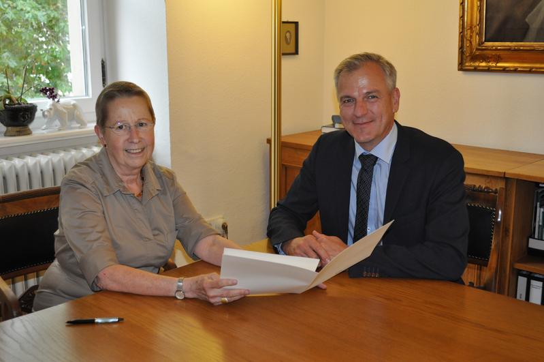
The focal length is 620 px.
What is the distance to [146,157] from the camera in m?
2.03

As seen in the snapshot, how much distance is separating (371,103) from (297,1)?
1930mm

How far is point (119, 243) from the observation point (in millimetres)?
1917

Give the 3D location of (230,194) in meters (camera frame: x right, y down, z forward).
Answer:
(-0.24, 0.08, 3.63)

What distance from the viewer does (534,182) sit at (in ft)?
9.41

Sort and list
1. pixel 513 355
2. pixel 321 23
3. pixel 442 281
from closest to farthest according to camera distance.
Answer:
1. pixel 513 355
2. pixel 442 281
3. pixel 321 23

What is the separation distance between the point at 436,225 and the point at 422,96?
1.86 metres

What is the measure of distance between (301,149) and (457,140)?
0.89 metres

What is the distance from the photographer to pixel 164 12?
3074mm

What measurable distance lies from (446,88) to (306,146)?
861 mm

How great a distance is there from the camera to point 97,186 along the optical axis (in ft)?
6.35

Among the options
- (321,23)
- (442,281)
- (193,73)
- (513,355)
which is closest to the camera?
(513,355)

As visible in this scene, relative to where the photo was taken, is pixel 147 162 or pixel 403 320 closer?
pixel 403 320

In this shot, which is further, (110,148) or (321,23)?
(321,23)

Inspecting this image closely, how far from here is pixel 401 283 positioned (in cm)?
175

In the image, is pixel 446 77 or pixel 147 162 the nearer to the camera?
pixel 147 162

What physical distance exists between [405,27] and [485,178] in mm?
1215

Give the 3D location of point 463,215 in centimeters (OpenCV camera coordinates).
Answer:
(60, 11, 192)

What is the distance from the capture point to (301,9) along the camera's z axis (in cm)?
386

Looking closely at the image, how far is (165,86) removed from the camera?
3.16 meters

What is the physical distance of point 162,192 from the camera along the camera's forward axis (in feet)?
6.84

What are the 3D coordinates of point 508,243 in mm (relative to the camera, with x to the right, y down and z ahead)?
(1084, 284, 2836)

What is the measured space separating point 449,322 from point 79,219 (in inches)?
42.6
